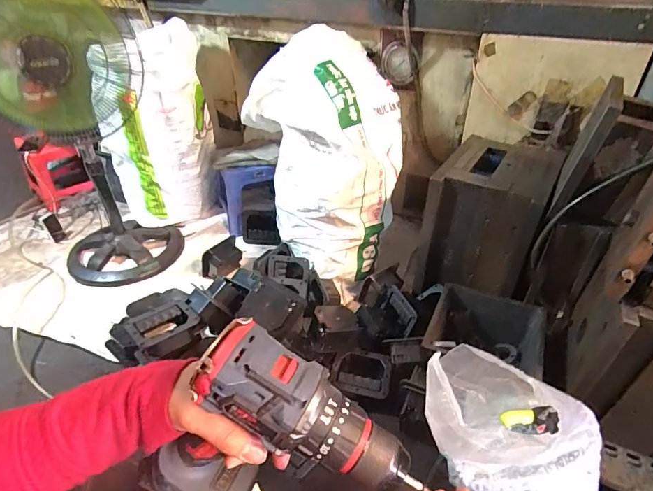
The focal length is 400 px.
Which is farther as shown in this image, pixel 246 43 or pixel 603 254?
pixel 246 43

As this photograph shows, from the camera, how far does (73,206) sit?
1907 mm

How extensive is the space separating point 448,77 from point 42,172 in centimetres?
185.5

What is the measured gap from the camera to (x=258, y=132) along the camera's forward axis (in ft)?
5.887

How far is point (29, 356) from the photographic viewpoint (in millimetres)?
1229

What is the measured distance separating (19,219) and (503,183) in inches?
79.15

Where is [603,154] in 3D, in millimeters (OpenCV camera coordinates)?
(567, -184, 824)

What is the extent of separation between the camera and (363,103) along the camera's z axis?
125.3 cm

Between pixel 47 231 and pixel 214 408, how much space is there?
1756 mm

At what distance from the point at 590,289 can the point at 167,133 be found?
142.9 cm

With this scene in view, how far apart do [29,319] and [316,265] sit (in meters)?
0.912

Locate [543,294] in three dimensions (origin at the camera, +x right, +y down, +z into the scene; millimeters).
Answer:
(549, 127, 1004)

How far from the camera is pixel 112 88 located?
57.62 inches

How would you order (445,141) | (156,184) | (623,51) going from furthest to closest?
(156,184)
(445,141)
(623,51)

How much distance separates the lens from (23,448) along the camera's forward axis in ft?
1.061

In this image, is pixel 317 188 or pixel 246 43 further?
pixel 246 43

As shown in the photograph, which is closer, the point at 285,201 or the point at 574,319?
the point at 574,319

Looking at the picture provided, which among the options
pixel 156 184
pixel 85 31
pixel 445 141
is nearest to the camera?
pixel 445 141

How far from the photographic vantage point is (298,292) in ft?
3.509

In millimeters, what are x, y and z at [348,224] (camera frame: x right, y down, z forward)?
(68, -59, 1192)

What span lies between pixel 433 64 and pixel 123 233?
4.172ft

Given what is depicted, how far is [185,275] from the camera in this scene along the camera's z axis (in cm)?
146.2

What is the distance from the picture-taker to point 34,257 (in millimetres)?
1601
